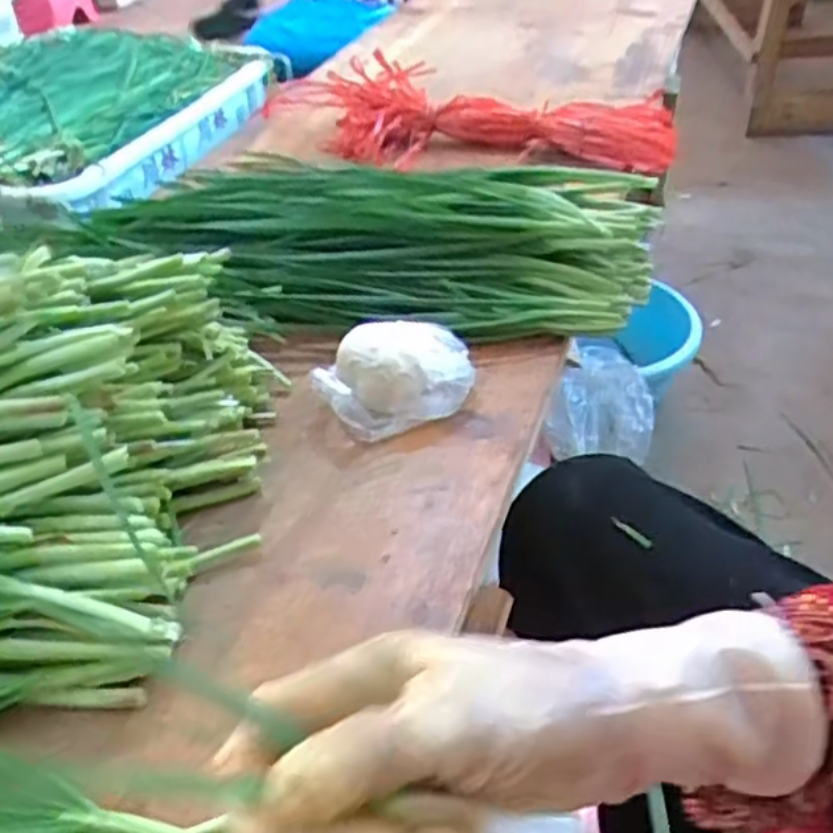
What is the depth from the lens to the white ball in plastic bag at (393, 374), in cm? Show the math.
Edges: (311, 378), (475, 378)
Real size across the line of sight ≈ 10.2 cm
Size in the image = 475 - 311 = 164 px
Focal length ≈ 840 px
Distance from the camera = focal length · real size / size in the image = 840 · 10.2 / 164 = 52.2 cm
